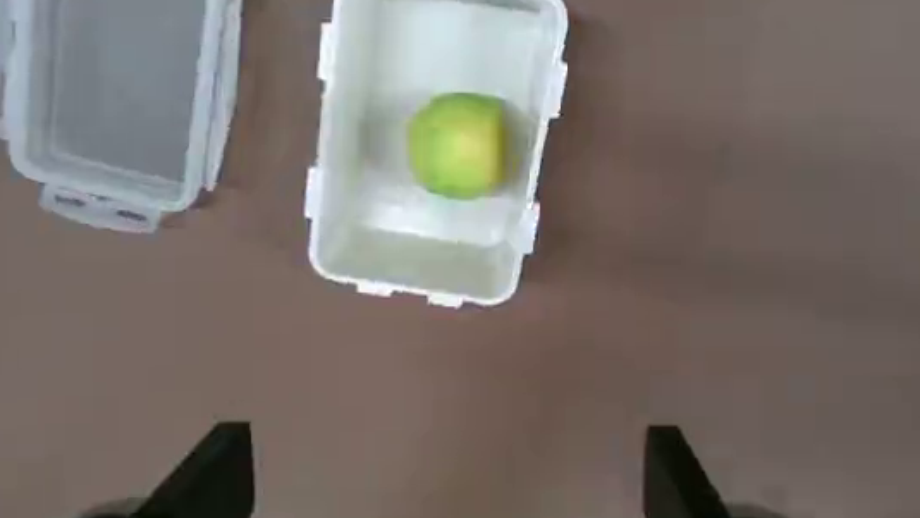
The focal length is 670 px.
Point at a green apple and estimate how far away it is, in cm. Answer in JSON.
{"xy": [460, 147], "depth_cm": 48.3}
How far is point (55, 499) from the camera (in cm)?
65.4
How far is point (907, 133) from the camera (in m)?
0.55
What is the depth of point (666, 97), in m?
0.54
